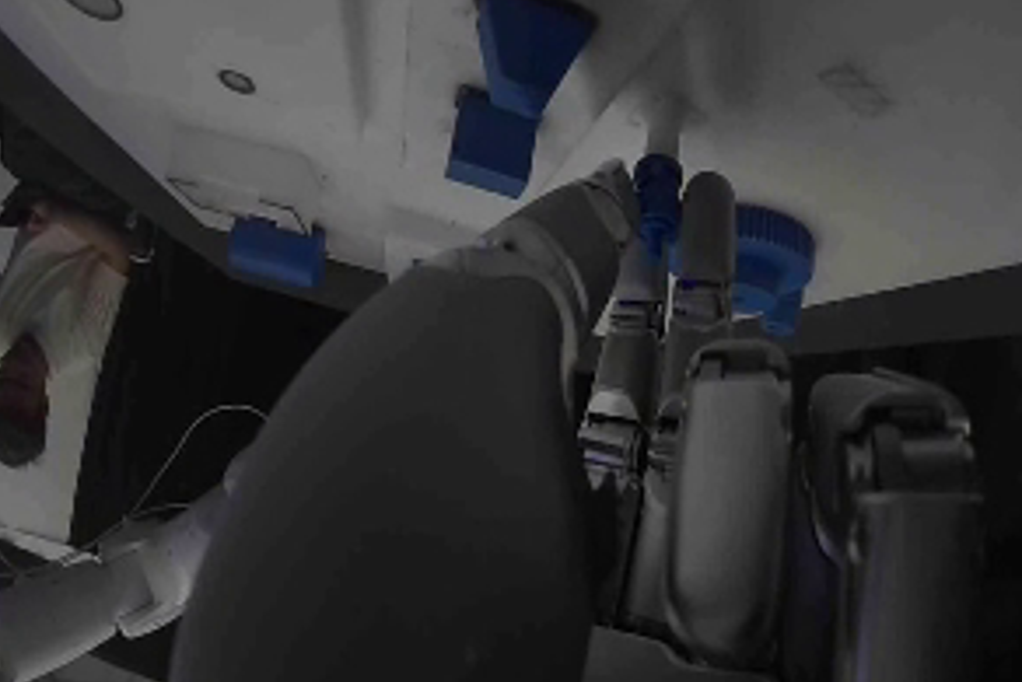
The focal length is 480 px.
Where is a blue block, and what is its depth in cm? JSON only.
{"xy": [530, 36], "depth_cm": 8.2}
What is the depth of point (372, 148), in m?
0.18
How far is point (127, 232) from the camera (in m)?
1.10
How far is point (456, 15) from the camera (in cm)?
9.2
